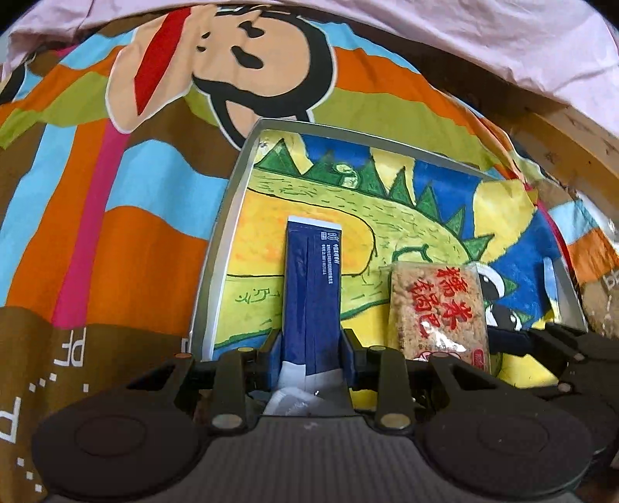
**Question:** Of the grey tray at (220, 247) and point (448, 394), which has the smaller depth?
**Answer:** Point (448, 394)

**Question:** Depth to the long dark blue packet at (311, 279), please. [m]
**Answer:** 0.168 meters

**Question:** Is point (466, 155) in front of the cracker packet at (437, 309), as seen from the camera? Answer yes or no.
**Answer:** No

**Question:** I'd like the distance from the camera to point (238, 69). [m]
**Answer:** 0.266 meters

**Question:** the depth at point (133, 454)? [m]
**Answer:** 0.041 meters

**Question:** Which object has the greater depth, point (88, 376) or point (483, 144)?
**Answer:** Point (483, 144)

